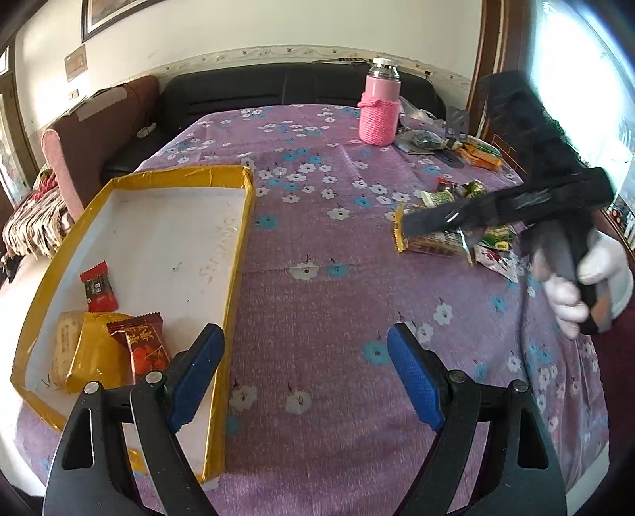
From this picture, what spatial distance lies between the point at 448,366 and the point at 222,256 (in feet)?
0.773

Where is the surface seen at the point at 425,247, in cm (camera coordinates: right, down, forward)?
(13.3, -1.4, 24.8)

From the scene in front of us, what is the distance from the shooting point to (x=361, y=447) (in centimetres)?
12.8

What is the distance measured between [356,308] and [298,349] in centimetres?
6.3

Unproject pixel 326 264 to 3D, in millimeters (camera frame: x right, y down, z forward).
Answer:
(21, 4, 240)

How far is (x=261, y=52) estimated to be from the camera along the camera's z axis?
3.791 feet

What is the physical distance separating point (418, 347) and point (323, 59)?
69.28 inches

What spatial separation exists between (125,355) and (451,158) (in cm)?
64.0

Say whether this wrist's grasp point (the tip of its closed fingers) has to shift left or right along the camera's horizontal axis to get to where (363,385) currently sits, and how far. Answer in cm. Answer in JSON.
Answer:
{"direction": "right", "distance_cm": 4.4}

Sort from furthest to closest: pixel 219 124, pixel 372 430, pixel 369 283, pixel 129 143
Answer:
pixel 129 143 → pixel 219 124 → pixel 369 283 → pixel 372 430

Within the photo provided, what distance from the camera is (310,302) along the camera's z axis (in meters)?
0.210

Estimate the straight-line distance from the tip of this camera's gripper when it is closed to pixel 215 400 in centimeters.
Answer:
7.0

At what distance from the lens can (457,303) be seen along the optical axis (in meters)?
0.212

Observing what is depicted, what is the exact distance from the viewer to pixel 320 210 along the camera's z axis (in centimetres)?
29.4

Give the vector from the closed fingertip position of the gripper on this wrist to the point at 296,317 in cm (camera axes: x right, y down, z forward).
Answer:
(-0.7, 1.2, 6.9)

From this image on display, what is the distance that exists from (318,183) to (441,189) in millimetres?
198

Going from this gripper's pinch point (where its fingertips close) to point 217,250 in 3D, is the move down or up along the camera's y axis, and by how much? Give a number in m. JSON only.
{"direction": "up", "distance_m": 0.045}

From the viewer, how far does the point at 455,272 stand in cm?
23.9

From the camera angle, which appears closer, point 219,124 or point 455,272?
point 455,272

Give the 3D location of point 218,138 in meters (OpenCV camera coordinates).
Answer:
(-0.187, -0.261, 0.455)

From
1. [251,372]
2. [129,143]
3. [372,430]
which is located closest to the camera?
[372,430]

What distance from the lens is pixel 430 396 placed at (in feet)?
0.211

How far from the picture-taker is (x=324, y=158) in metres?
0.373

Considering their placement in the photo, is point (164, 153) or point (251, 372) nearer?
point (251, 372)

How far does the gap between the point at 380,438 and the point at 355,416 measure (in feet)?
0.084

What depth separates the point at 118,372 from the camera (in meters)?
0.132

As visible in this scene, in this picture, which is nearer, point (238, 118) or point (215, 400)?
point (215, 400)
